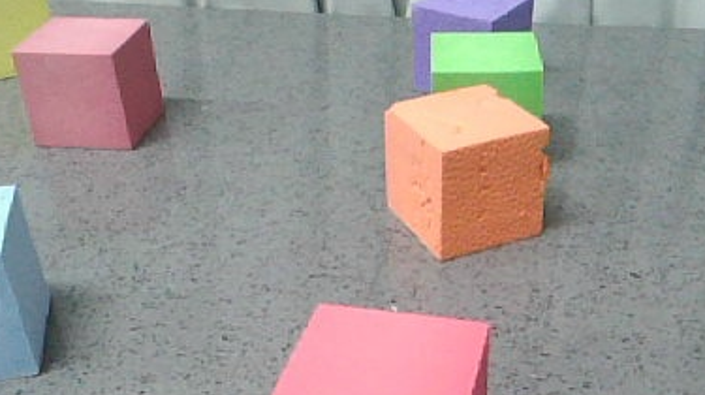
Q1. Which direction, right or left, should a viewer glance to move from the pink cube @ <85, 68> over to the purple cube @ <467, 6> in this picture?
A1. Right.

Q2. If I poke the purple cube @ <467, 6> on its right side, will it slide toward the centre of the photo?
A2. Yes.

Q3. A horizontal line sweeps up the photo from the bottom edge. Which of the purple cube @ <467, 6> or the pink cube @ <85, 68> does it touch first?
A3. The pink cube.

